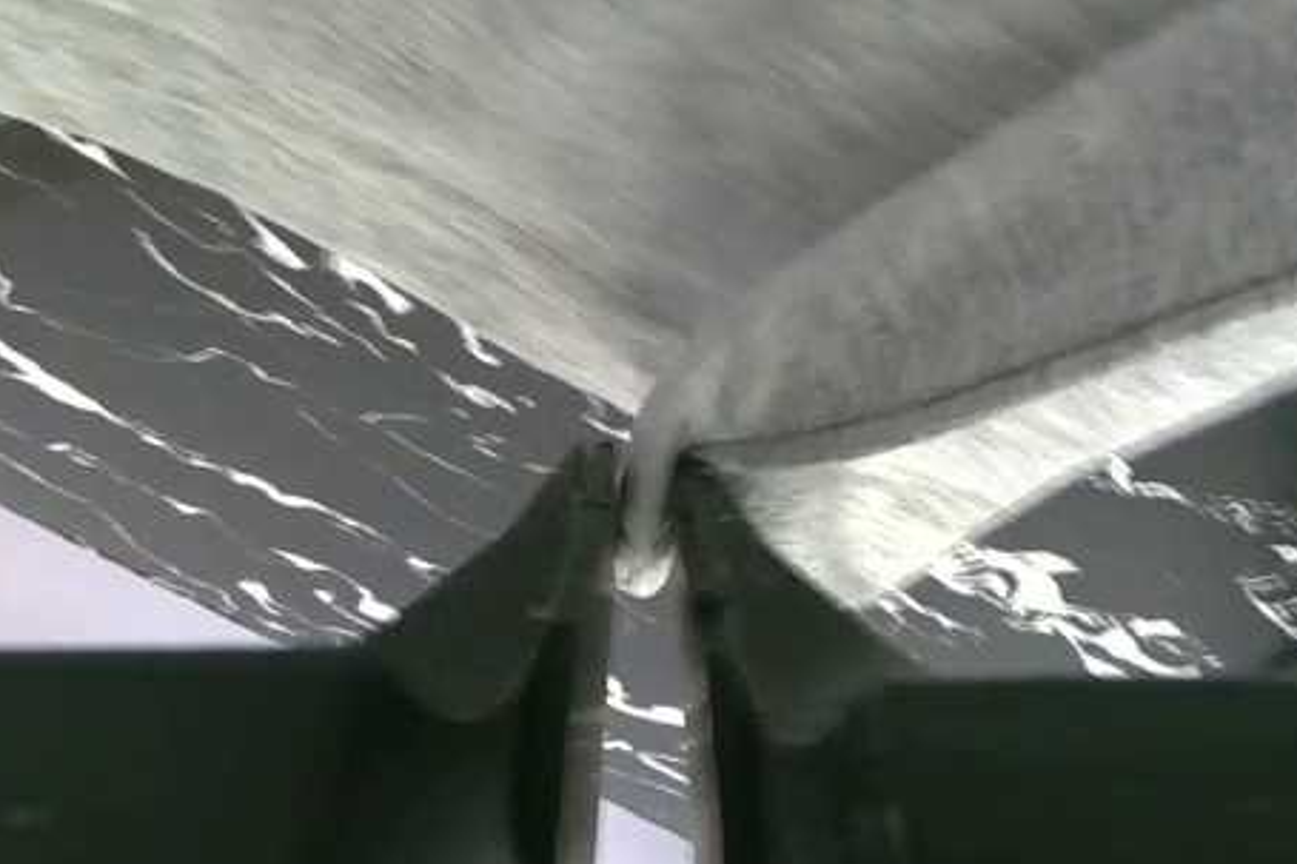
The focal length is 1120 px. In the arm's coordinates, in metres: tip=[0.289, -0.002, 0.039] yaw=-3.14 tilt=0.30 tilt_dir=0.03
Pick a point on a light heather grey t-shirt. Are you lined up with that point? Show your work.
Light heather grey t-shirt: at (930, 61)
Spot straight below the gripper: (654, 447)
Offset right in the image ≈ 0.023 m
Offset up in the image ≈ 0.052 m
Image right, in the arm's axes = (cos(yaw), sin(yaw)) = (cos(-3.14), sin(-3.14)) = (-1.000, -0.002)
Image up, in the arm's axes = (-sin(yaw), cos(yaw)) = (0.002, -1.000)
Move = offset right * image right + offset up * image up = 0.023 * (-1.000, -0.002) + 0.052 * (0.002, -1.000) = (-0.023, -0.052) m
New position = tip + move = (0.289, -0.002) + (-0.023, -0.052) = (0.266, -0.054) m
Distance to move = sqrt((-0.023)^2 + (-0.052)^2) = 0.057 m
Lined up (within 0.02 m)? 0.057 >= 0.02, so no
